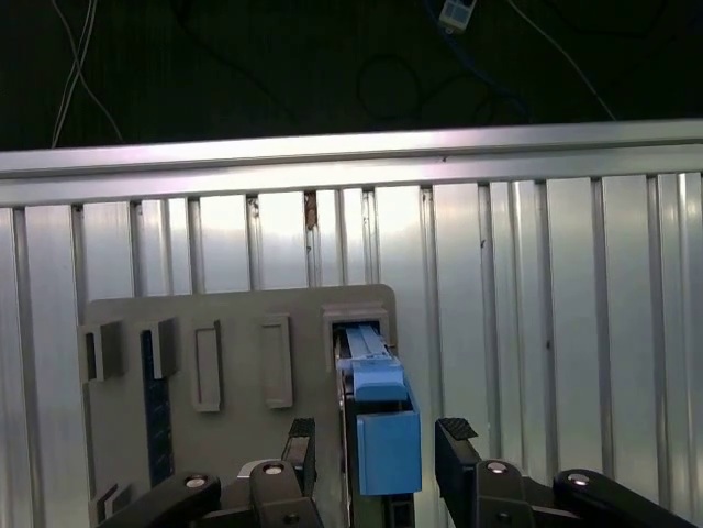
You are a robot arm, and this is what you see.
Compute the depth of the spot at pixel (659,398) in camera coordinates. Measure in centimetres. Roughly 30.2 centimetres.
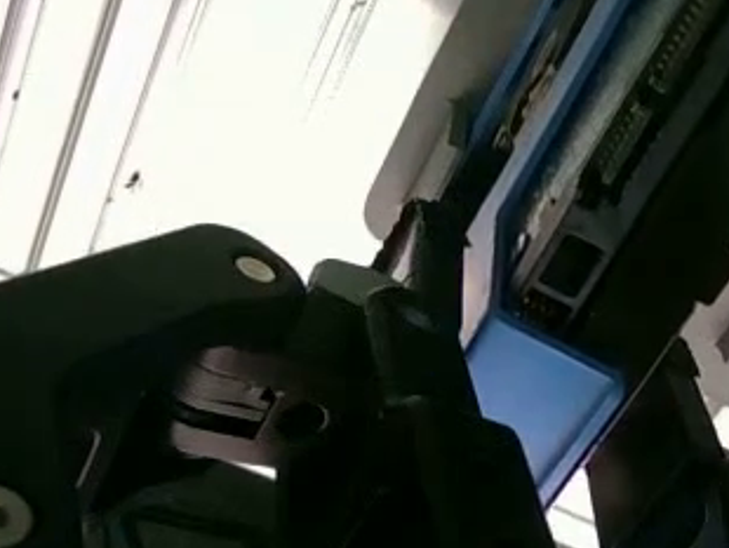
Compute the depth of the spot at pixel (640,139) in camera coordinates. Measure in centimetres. Roughly 11.3 centimetres.
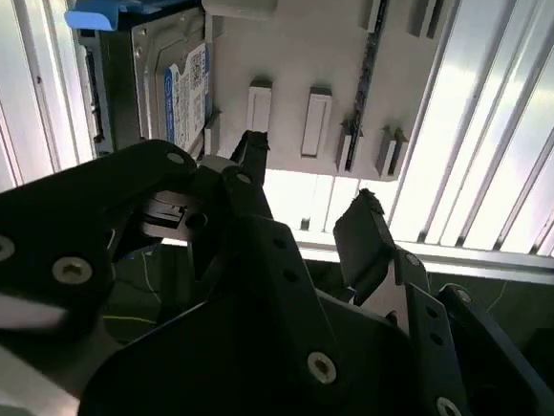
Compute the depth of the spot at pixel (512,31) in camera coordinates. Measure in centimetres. Roughly 27.5 centimetres.
